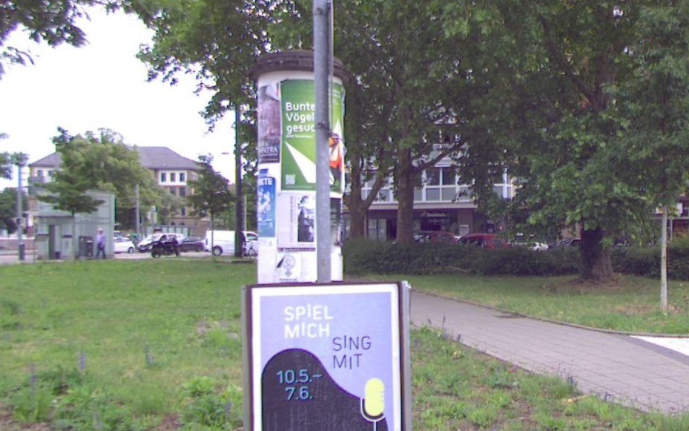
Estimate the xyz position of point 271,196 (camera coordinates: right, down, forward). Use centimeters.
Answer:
(-108, -27, 1169)

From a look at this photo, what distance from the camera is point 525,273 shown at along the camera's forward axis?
79.9ft

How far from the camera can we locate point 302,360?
8.51 m

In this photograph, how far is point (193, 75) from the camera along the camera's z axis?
27.8 meters

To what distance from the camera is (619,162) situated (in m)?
13.6

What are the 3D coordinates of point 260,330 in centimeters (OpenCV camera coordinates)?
(-119, 162, 1095)

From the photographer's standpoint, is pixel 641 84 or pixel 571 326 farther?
pixel 641 84

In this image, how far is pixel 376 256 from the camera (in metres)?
27.5

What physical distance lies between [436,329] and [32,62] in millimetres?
6796

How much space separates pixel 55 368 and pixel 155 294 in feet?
39.6

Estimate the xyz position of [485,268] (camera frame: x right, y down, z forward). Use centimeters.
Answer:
(488, 175, 2501)

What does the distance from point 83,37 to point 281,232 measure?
5.60 meters

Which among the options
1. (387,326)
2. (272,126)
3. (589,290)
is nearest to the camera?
(387,326)

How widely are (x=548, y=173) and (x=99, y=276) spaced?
18.2 meters

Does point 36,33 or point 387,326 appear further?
point 387,326

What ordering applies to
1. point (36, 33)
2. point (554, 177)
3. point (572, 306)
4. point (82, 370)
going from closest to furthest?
point (36, 33) < point (82, 370) < point (572, 306) < point (554, 177)

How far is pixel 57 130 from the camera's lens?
34.1 metres

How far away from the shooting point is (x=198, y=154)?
4220 cm

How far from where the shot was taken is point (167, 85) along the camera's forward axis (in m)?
28.1

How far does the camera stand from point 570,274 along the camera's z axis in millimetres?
23669

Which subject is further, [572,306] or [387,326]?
[572,306]

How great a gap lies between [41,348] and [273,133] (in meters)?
4.30

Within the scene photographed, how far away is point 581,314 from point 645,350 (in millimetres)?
3732
